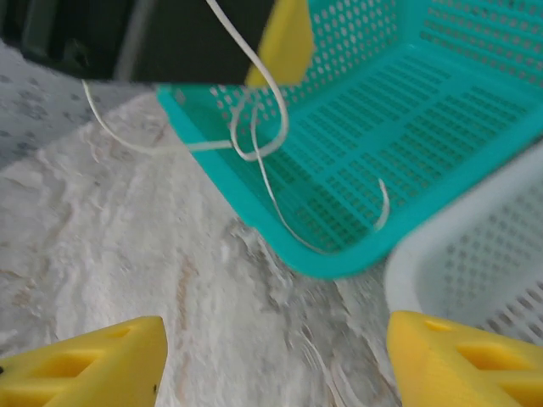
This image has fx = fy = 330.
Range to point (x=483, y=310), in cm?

Approx. 23.2 cm

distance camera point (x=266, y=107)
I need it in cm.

Approx. 37.5 cm

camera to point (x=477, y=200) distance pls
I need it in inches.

Approx. 6.9 in

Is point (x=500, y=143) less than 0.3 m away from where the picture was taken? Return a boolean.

True

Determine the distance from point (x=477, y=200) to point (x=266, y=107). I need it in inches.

Approx. 10.0 in

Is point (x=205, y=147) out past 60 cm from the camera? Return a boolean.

False

